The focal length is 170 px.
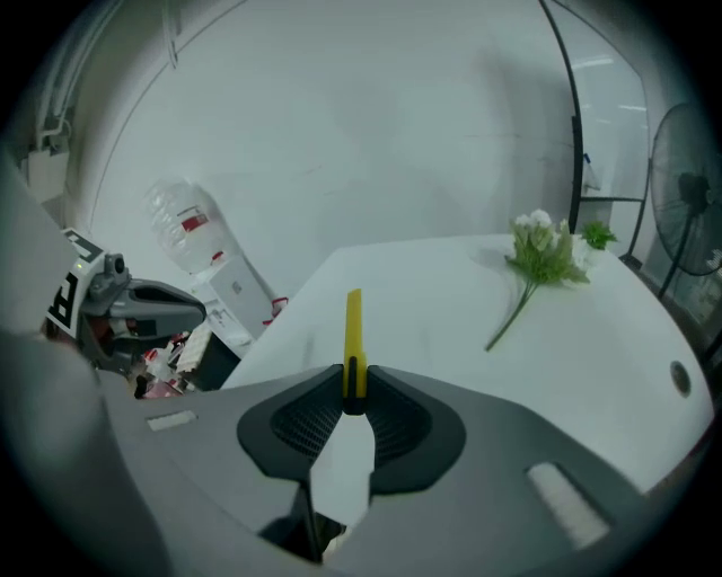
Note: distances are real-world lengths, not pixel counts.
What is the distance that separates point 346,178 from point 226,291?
77.1cm

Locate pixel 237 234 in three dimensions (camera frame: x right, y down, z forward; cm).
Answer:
(-65.4, -27.3, 79.2)

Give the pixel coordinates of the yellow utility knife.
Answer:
(354, 333)

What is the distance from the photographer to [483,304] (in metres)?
0.24

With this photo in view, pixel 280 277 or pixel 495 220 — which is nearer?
pixel 495 220

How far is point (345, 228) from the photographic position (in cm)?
76.9

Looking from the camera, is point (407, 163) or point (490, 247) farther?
point (407, 163)

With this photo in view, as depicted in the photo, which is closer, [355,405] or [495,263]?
[355,405]

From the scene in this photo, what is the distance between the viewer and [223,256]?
0.77 metres

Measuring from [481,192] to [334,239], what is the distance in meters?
0.73

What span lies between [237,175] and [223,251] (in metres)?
0.40

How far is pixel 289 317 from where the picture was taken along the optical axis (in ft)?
1.19

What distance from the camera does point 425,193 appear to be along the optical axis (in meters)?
0.66

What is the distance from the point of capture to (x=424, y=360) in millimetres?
207

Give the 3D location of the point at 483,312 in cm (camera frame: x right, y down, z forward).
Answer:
(19.7, 4.4, 23.2)

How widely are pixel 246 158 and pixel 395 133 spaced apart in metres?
0.65

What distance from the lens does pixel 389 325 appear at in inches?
10.71

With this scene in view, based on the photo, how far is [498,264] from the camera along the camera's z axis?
1.012 feet

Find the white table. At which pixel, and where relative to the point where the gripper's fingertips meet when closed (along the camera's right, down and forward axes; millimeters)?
[451, 337], offset (140, 22, 113)
